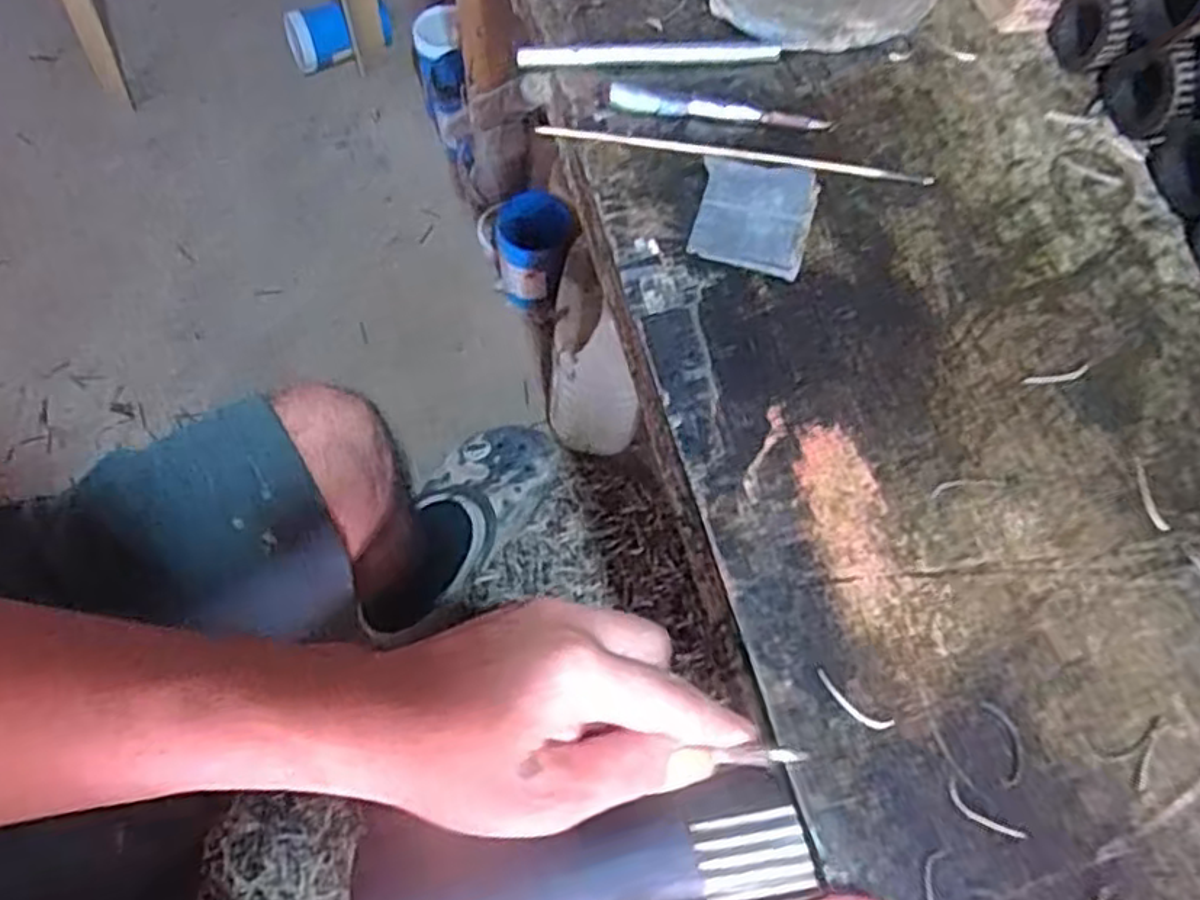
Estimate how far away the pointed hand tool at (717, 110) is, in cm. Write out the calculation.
Edge pixels: (607, 91), (827, 131)
Physical span across the line of sight ≈ 13.6 cm
Span in the image = √((827 - 607)² + (131 - 91)²) = 224 px
Focal length ≈ 840 px
Distance from the camera = focal length · physical span / span in the image = 840 · 13.6 / 224 = 51.0 cm
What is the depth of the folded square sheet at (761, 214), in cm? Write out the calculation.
Edge pixels: (698, 205), (810, 231)
Physical span across the line of sight ≈ 6.5 cm
Span in the image = √((810 - 698)² + (231 - 205)²) = 115 px
Distance from the camera = focal length · physical span / span in the image = 840 · 6.5 / 115 = 47.5 cm
